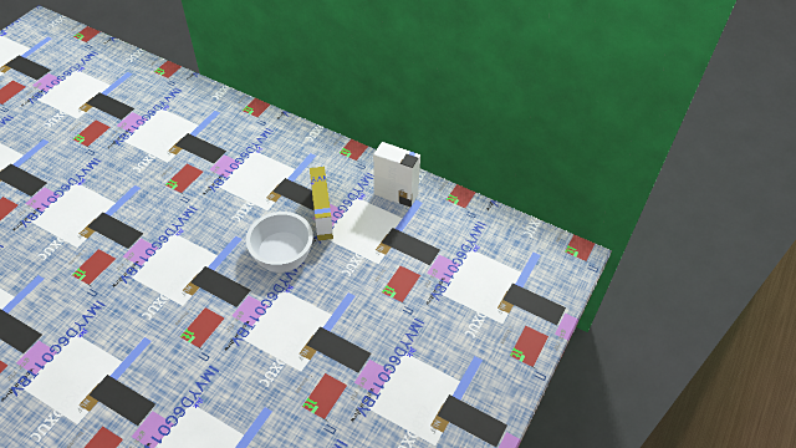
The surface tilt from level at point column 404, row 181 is 90°.
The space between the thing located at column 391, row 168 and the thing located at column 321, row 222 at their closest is 2.3in.
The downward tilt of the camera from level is 52°.
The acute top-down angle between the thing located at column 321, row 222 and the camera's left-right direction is 81°.
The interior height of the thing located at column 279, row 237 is 1.0in.
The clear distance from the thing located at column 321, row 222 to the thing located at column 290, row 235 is 0.2in.
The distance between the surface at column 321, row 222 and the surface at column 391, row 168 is 4.2in.
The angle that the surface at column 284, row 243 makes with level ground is 0°.
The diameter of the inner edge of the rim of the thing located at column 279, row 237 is 2.7in.
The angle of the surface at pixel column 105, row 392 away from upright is 90°.
